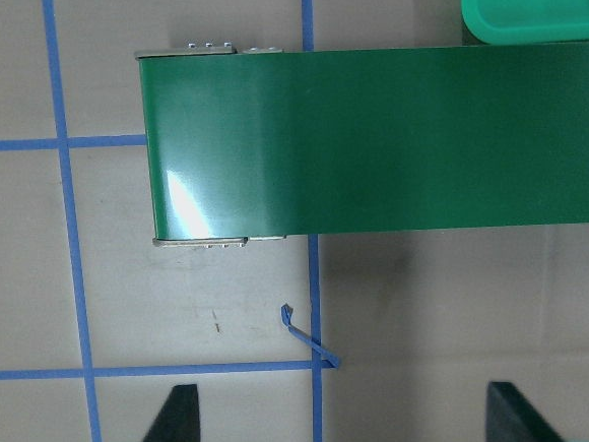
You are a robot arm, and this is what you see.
Question: Which one is farther, camera-wise: the surface at (95, 302) or the surface at (383, 67)?
Answer: the surface at (95, 302)

Question: How far would I have to move to get from the surface at (95, 302) to the surface at (62, 256) in a straight line? Answer in mm.
Answer: ~57 millimetres

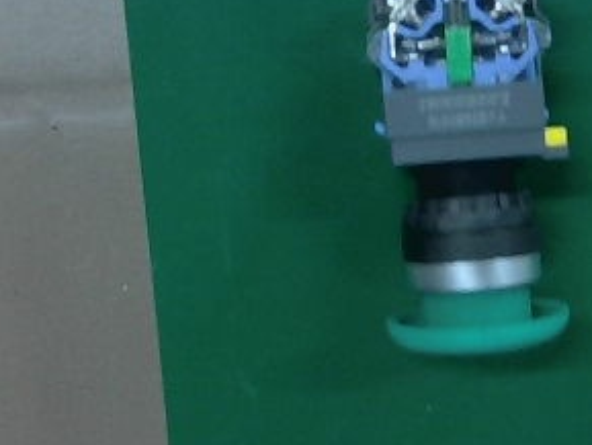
Question: Which one is farther, camera-wise: the surface at (345, 19) or the surface at (72, 56)?
Answer: the surface at (72, 56)

Question: How far would I have to move to get from the surface at (345, 19) to the surface at (439, 9) in a straight line? Answer in mm.
Answer: ~25 millimetres

